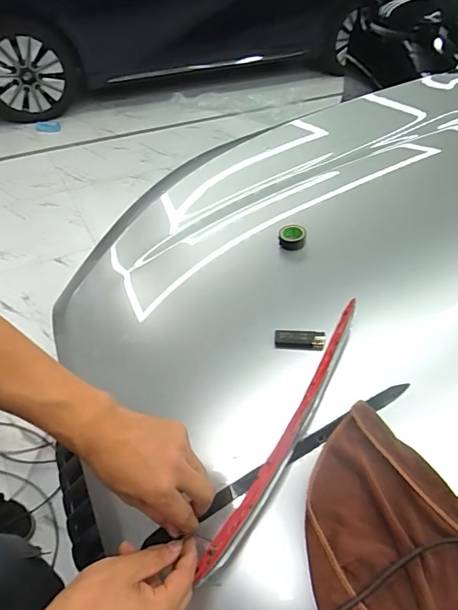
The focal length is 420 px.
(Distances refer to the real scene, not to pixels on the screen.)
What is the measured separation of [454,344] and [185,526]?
5.675ft

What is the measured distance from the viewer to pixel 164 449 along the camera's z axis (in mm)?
400

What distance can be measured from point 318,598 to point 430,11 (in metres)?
1.90

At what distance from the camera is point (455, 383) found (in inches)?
67.41

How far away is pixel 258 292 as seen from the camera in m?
2.01

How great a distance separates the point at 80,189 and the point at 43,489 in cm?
180.2

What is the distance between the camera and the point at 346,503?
450 millimetres

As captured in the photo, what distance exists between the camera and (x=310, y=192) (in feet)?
5.44

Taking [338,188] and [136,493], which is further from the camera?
[338,188]

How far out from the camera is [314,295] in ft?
6.67

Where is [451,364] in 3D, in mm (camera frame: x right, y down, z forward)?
(931, 248, 1769)

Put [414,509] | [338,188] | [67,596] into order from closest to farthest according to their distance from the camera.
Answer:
[67,596] < [414,509] < [338,188]

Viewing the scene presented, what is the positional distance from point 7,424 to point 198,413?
0.78 meters

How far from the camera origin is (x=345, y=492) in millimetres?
457

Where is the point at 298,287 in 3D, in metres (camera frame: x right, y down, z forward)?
(0.327, -0.083, 2.000)

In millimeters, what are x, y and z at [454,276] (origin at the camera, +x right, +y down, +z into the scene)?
(1074, -138, 2010)

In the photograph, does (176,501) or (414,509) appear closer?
(176,501)

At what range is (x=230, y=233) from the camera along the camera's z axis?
4.853 feet

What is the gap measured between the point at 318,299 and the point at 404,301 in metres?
0.39

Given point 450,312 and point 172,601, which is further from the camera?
point 450,312

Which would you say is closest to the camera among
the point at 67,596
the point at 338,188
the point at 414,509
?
the point at 67,596

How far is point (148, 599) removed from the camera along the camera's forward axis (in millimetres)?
360

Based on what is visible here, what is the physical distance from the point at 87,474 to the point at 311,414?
36.1 centimetres
